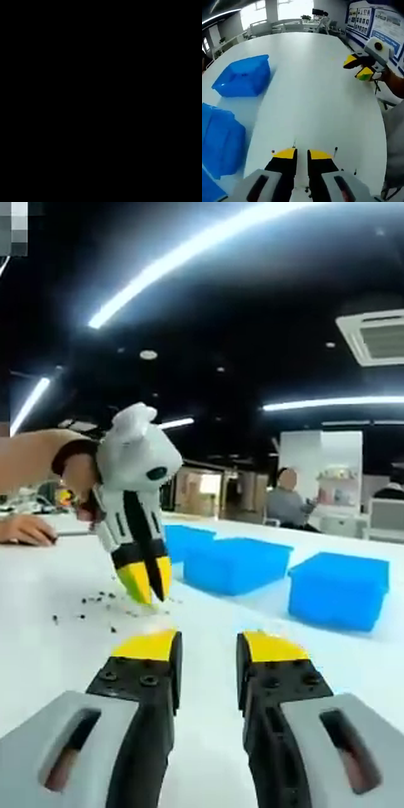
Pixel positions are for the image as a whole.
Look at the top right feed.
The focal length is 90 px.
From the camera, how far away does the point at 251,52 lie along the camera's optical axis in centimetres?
36.9

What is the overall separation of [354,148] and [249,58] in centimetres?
35.1

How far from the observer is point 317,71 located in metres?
0.246

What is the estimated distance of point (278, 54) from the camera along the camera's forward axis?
0.317m

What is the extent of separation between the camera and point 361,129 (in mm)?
146

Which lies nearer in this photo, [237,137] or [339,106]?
[237,137]

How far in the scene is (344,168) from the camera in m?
0.105

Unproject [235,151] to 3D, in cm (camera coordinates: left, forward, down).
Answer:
(11.6, 10.0, 8.3)

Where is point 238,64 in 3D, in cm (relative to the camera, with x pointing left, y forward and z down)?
(21.0, 22.0, -13.0)

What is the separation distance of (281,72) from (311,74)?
8.4 cm

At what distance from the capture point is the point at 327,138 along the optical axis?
0.456ft

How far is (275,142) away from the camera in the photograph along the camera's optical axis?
133 mm

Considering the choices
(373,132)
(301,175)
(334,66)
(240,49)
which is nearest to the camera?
(301,175)

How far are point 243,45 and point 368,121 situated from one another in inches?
36.22

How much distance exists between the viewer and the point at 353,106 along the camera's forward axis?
179mm

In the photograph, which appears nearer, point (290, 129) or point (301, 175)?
point (301, 175)

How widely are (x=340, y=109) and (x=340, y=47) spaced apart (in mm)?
436
